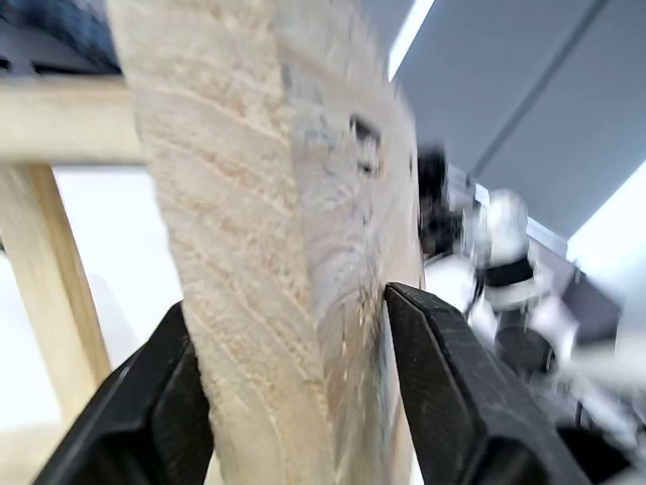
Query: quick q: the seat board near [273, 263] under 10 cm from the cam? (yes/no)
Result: yes
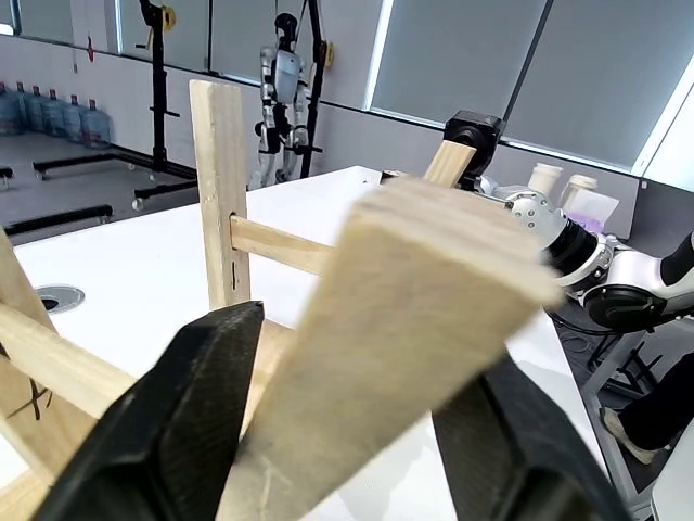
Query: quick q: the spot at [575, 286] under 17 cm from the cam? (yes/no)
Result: no
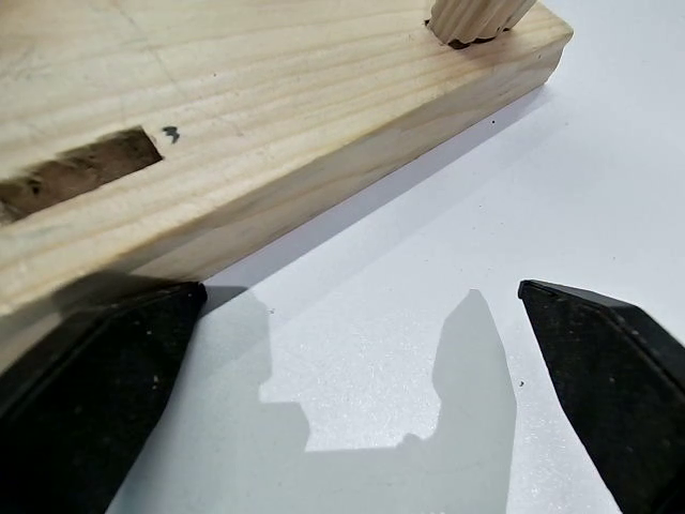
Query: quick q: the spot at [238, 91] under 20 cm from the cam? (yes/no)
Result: yes
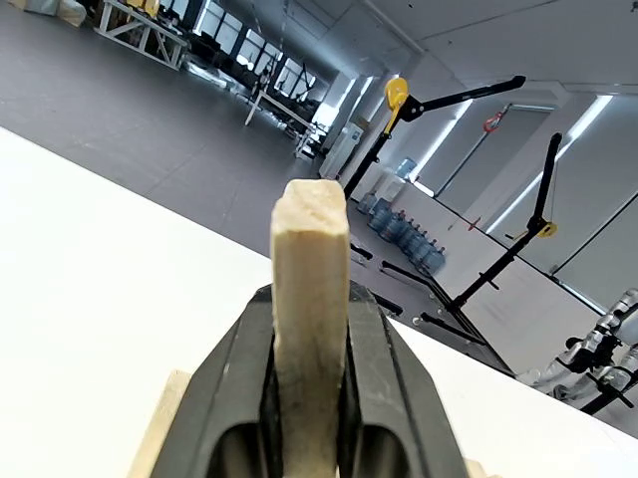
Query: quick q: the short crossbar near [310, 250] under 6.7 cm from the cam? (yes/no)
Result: yes
